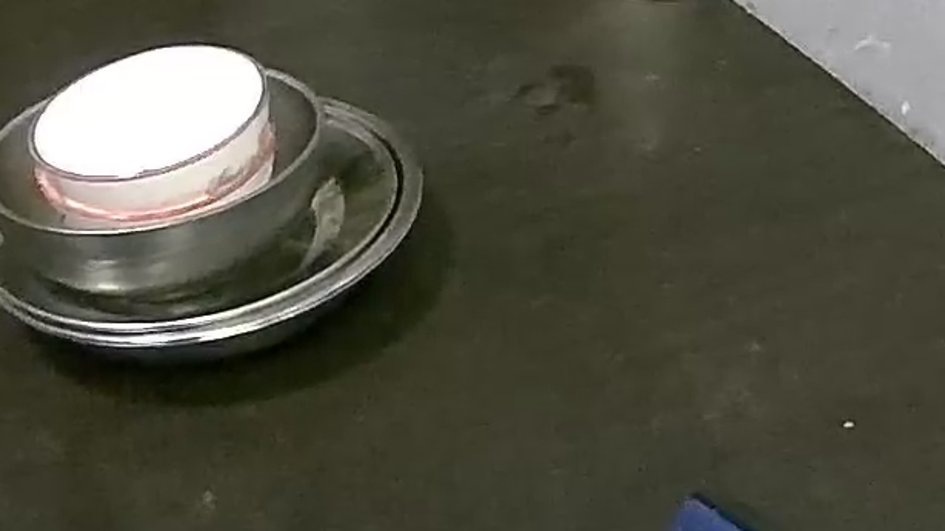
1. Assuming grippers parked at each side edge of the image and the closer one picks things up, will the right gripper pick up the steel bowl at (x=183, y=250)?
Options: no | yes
no
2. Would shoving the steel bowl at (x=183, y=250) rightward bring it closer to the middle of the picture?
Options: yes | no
yes
